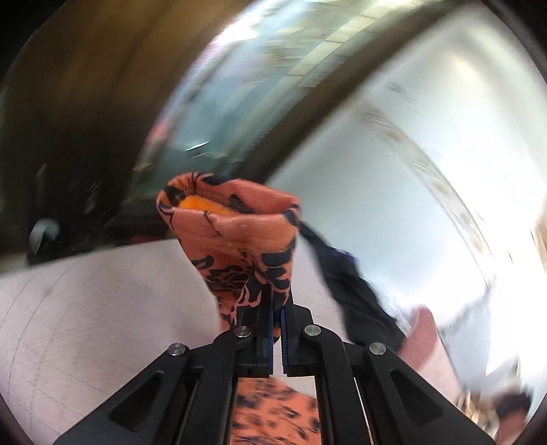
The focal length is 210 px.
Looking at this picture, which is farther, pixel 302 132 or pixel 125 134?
pixel 302 132

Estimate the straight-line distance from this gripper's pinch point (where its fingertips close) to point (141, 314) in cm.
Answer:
16.3

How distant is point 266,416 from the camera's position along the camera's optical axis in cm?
18.8

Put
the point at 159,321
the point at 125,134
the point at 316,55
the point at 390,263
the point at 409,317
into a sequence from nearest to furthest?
the point at 159,321 → the point at 125,134 → the point at 316,55 → the point at 409,317 → the point at 390,263

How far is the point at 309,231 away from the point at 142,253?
1.550ft

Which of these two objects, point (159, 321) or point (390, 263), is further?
point (390, 263)

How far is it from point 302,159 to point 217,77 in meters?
0.56

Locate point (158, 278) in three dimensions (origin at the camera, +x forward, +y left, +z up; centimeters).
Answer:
(23.2, 14.2, -5.5)

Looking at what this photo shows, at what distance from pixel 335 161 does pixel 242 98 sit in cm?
48.4

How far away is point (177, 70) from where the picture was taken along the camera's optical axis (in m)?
0.30

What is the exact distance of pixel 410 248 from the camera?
696mm

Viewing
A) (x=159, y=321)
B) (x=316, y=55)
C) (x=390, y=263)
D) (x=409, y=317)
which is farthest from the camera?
(x=390, y=263)

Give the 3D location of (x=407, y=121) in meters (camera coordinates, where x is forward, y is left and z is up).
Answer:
(0.647, -0.552, 0.463)

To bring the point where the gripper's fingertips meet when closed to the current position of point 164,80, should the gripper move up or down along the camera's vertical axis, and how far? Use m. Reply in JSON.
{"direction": "up", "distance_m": 0.346}

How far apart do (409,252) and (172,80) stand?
0.92 m

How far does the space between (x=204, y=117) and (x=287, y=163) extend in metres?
0.46

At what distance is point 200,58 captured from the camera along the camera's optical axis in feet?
1.00

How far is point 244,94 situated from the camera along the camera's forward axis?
46.1cm

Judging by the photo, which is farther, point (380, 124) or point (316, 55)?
point (380, 124)

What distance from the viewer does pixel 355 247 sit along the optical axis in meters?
0.80

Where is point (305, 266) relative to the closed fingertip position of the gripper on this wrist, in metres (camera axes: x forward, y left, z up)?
(0.372, -0.079, -0.043)

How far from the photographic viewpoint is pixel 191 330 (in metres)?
0.22

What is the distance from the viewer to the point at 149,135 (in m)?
0.40

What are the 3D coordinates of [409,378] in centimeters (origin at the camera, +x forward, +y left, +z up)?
(4.5, -4.4, -4.6)

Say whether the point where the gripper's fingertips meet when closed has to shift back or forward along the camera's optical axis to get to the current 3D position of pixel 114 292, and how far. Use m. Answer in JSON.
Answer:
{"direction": "forward", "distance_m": 0.047}

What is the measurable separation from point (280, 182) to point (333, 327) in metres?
0.66

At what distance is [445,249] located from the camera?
0.62 meters
